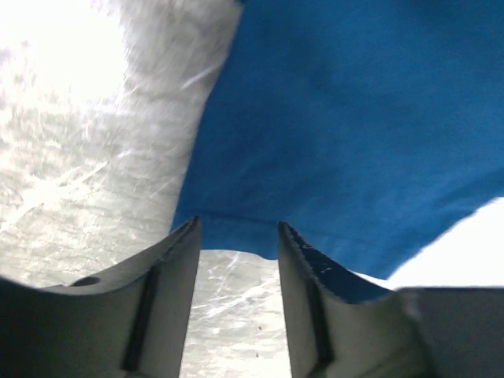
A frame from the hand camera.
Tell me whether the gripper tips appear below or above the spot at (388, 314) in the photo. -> above
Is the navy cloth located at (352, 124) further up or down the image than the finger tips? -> up
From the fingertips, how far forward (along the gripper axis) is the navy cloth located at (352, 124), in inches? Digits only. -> 1.3
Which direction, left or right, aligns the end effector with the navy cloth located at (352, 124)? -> right
